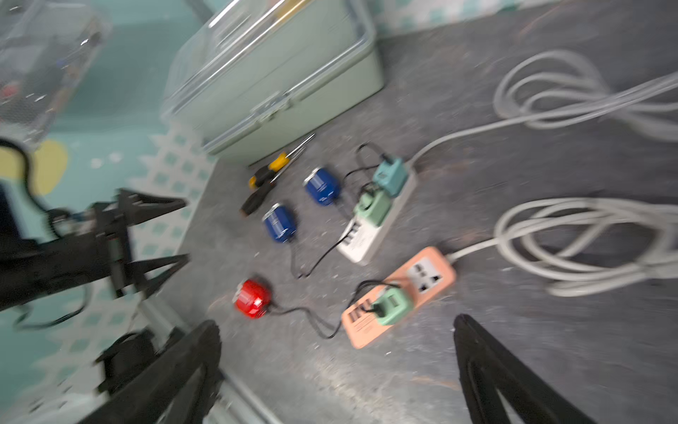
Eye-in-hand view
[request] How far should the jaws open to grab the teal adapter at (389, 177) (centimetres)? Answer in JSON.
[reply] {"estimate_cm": 4.6}
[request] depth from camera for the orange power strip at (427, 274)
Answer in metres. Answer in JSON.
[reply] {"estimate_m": 0.304}
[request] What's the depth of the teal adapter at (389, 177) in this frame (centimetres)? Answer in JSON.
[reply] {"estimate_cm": 32.2}
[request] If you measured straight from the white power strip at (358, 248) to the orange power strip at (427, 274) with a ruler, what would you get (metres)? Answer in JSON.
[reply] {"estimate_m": 0.102}
